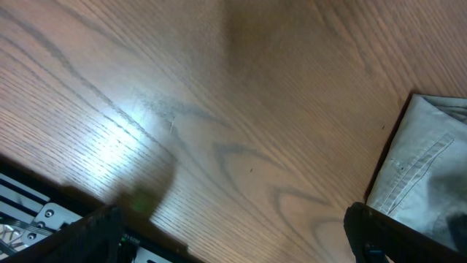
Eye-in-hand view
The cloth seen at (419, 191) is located 38.4 cm from the end effector's fingertips.
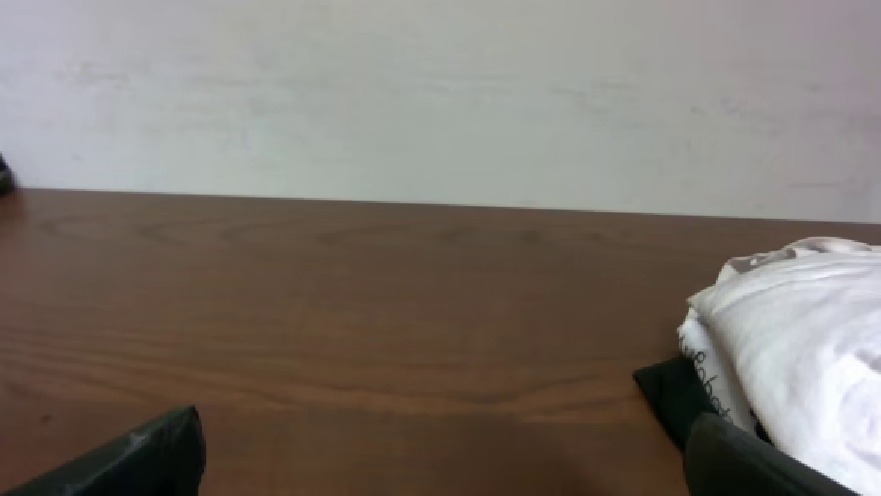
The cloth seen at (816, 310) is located 23.6 cm from the end effector's fingertips.
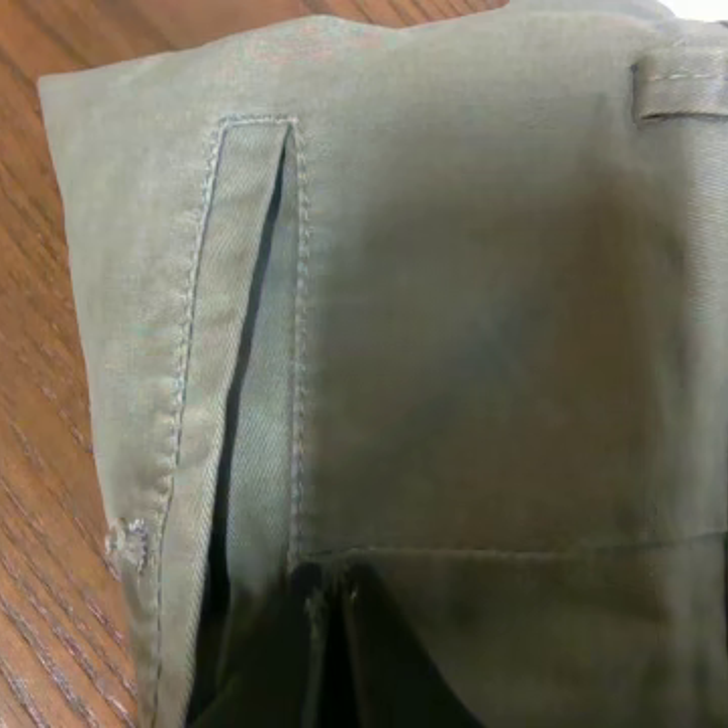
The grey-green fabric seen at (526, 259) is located 8.6 cm from the end effector's fingertips.
